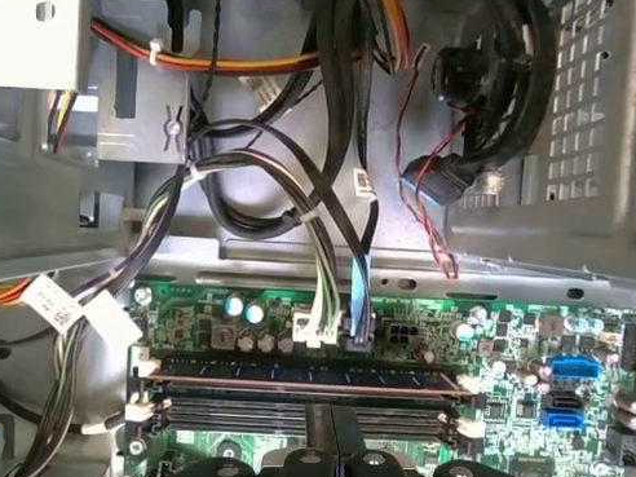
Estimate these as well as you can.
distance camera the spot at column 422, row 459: 24.4 centimeters
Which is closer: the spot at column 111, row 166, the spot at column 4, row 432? the spot at column 111, row 166
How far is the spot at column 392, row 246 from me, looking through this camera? 25.4 centimeters
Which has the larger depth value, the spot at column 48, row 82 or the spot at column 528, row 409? the spot at column 528, row 409
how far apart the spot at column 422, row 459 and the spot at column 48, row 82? 22.8 centimeters
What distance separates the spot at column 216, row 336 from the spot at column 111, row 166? 8.7 centimeters
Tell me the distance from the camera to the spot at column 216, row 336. 23.0 centimeters
